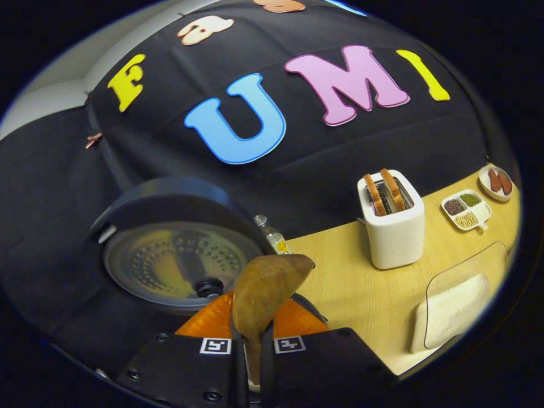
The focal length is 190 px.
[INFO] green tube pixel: can't see any green tube
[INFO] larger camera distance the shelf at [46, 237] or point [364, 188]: not in this picture
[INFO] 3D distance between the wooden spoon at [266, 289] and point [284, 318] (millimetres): 30
